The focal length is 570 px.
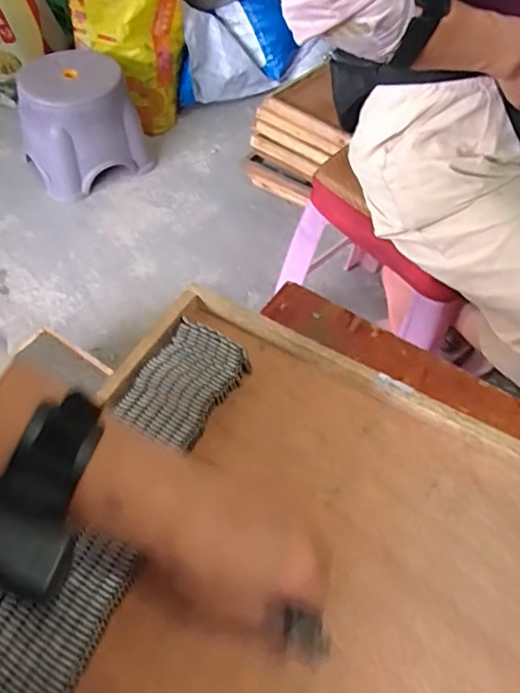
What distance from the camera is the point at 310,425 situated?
1.550 ft

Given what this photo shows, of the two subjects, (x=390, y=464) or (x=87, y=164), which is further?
(x=87, y=164)

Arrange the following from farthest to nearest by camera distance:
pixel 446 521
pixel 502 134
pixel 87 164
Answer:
pixel 87 164, pixel 502 134, pixel 446 521

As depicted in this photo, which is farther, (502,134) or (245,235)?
(245,235)

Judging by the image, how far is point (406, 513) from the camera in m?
0.44

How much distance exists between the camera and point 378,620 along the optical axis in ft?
1.30

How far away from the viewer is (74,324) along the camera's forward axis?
1195mm

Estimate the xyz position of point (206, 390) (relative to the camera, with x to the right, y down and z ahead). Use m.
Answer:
(-0.043, 0.034, 0.460)

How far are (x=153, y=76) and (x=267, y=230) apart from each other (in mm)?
573

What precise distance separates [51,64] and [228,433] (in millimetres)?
1258

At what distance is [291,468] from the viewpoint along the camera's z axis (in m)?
0.45

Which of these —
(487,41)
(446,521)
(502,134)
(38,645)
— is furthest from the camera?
(502,134)

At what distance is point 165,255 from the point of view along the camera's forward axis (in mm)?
1307

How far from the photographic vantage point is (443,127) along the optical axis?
2.162ft

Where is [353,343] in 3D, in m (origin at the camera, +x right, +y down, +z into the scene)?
(0.093, -0.005, 0.583)

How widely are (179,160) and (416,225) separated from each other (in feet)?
3.31

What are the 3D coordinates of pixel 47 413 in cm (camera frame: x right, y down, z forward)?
(-11.1, 3.4, 29.7)

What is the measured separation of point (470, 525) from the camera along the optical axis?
43.6cm

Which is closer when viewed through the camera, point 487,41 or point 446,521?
point 446,521

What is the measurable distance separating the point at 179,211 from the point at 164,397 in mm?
1052

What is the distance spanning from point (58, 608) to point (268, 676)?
13.4 cm

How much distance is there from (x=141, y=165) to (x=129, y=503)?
1.35 metres

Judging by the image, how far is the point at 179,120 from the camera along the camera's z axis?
1610mm
